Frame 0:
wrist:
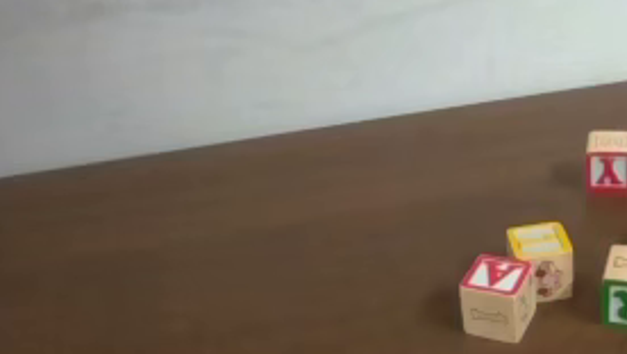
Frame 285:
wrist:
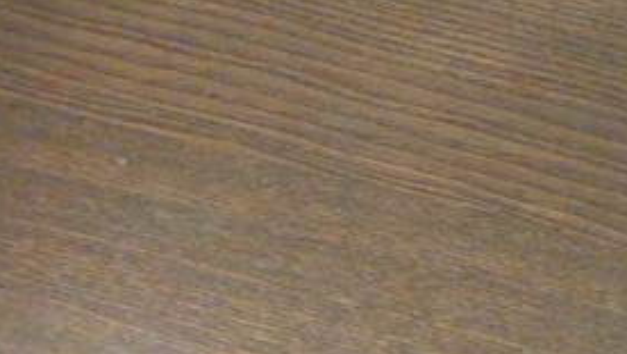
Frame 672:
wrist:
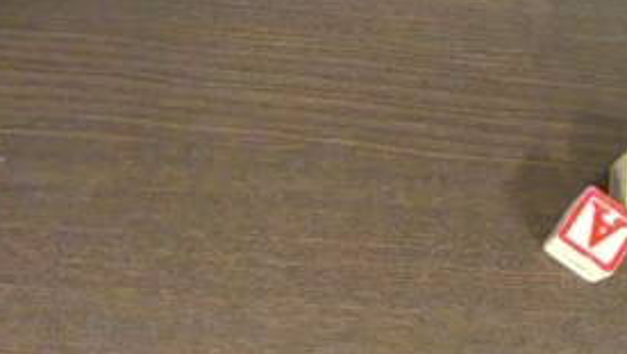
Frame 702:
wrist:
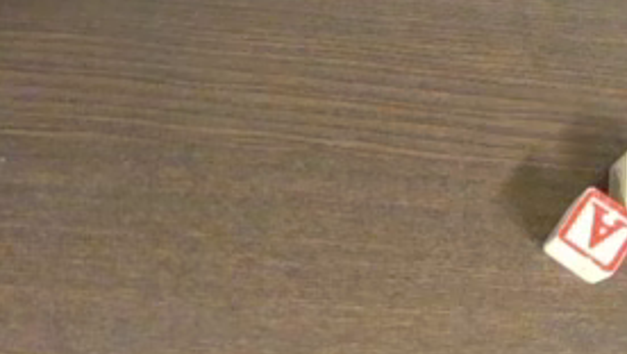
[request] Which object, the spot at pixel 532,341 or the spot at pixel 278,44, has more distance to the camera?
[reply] spot at pixel 278,44
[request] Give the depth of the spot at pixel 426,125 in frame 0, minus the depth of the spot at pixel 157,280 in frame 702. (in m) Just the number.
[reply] 0.250
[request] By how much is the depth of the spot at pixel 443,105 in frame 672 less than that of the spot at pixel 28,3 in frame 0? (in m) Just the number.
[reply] 0.243
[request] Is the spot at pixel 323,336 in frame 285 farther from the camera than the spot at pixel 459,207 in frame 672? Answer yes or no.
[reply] No
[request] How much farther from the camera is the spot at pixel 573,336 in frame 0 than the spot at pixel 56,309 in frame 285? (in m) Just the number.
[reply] 0.053
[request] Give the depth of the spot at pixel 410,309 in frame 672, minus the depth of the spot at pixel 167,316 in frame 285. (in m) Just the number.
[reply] 0.054
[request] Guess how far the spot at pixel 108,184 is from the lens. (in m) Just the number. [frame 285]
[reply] 0.297
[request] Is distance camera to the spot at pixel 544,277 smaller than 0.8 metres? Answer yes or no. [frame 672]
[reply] Yes
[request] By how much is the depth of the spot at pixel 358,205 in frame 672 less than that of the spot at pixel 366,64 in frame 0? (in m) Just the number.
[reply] 0.265
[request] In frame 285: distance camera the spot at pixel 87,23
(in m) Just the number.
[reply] 0.307
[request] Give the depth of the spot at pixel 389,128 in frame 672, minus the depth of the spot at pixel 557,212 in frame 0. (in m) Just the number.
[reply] -0.087
